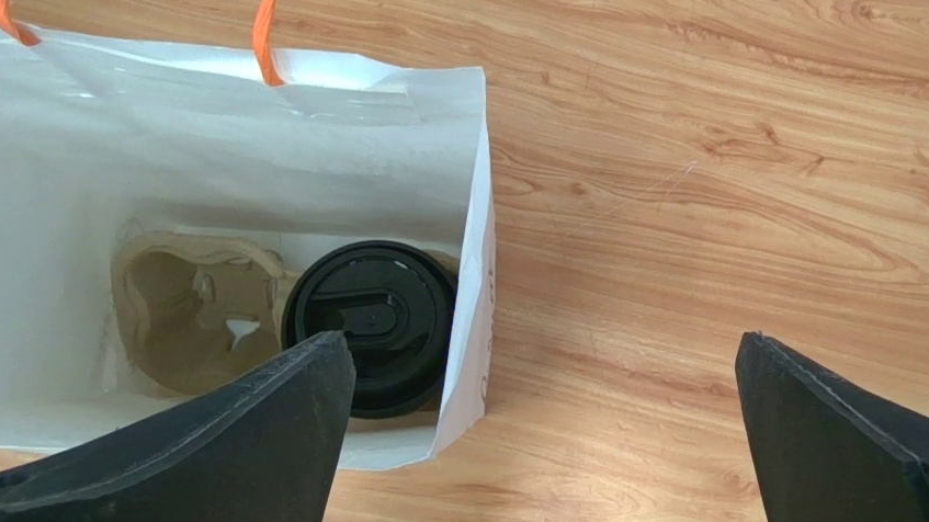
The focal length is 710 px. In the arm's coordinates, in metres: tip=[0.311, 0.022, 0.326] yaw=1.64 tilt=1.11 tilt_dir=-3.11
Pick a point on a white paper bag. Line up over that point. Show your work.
White paper bag: at (56, 144)
Going straight down, the gripper lands at: (515, 407)
Gap right in the picture ≈ -0.198 m
Gap up in the picture ≈ 0.102 m
Picture right, in the arm's axes = (cos(yaw), sin(yaw)) = (cos(1.64), sin(1.64)) = (-0.069, 0.998)
Picture up, in the arm's axes = (-sin(yaw), cos(yaw)) = (-0.998, -0.069)
Move = gap right × picture right + gap up × picture up = -0.198 × (-0.069, 0.998) + 0.102 × (-0.998, -0.069) = (-0.088, -0.205) m
Target = tip + move = (0.311, 0.022) + (-0.088, -0.205) = (0.223, -0.183) m
Length of the move = √((-0.088)² + (-0.205)²) = 0.223 m
Lined up to begin with (within 0.02 m)? 0.223 ≥ 0.02, so no
